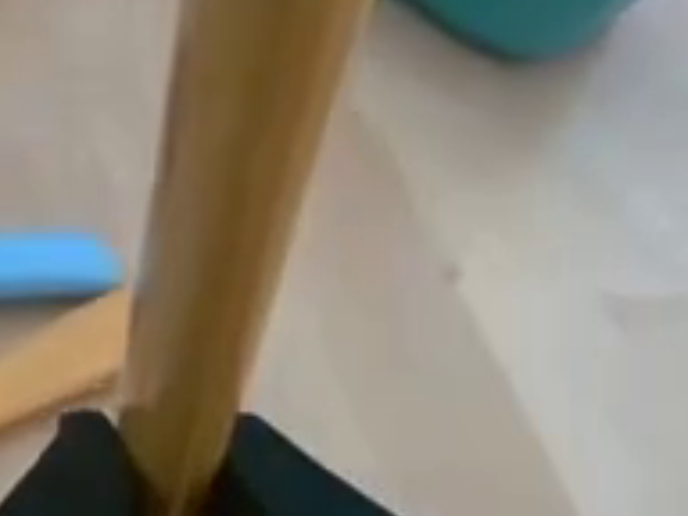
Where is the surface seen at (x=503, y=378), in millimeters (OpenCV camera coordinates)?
(37, 29, 304)

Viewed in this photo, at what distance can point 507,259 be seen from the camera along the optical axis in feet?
1.108

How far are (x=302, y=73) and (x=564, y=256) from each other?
0.969 ft

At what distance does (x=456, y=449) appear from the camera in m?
0.278

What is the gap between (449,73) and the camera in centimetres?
39.6

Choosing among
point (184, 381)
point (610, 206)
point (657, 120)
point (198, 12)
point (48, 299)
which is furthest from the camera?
point (657, 120)

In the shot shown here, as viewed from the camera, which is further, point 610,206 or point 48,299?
point 610,206

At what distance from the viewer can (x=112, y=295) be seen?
25.2 cm

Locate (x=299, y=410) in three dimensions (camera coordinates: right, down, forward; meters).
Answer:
(-0.011, 0.034, 0.263)

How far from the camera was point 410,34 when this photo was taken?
401 mm

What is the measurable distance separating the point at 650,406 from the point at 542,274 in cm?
4.4

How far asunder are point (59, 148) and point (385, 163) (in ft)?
0.329

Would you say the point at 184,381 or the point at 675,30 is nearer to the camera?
the point at 184,381

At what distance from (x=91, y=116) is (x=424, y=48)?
0.138m

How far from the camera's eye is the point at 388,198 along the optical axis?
1.092ft

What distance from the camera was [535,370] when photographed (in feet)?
1.022

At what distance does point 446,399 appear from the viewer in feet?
0.947

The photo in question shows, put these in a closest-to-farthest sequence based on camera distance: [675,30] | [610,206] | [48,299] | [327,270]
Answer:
[48,299]
[327,270]
[610,206]
[675,30]

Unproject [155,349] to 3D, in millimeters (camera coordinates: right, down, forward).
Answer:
(-13, 6, 82)

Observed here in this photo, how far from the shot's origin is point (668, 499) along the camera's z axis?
0.986 feet

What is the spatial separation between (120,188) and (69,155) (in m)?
0.015

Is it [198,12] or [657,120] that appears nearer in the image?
[198,12]

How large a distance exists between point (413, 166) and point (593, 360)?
0.072 m
